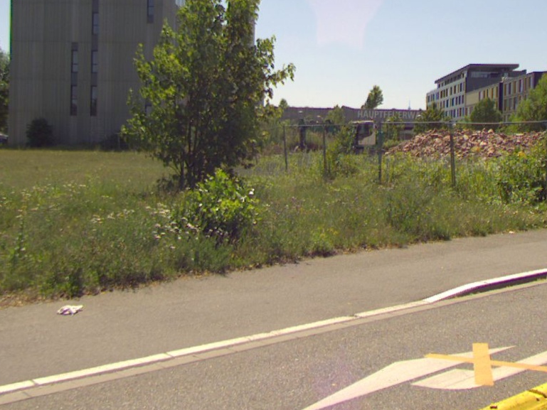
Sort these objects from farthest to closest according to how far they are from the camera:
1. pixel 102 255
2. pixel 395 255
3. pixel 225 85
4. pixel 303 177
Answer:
1. pixel 303 177
2. pixel 225 85
3. pixel 395 255
4. pixel 102 255

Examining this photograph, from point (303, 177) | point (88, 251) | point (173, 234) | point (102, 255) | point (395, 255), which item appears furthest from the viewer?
point (303, 177)

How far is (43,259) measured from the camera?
7.61 m

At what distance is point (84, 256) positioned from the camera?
24.4ft

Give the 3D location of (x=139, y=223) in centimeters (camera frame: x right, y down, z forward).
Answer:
(-158, 20, 843)

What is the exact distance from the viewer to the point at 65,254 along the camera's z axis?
776 centimetres

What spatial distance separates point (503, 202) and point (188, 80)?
7547 millimetres

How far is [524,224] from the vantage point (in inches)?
495

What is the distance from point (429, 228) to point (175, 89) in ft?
26.8

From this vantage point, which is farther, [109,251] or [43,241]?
[43,241]

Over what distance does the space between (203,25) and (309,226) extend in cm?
756

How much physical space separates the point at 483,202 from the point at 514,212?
190 cm

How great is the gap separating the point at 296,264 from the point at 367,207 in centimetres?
473

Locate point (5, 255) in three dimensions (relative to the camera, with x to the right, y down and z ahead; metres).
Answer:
(-2.93, 0.52, 7.83)

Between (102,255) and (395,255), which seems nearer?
(102,255)

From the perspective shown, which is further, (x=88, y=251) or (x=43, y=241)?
(x=43, y=241)

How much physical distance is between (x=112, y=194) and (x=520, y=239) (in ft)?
27.0

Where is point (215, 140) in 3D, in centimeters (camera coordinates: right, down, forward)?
(-133, -144, 1617)

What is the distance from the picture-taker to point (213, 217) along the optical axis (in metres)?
8.96

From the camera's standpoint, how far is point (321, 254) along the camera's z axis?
927cm

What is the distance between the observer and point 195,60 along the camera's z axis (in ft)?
51.0

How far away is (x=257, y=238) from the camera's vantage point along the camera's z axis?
29.2 ft

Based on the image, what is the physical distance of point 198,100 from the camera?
1637 centimetres
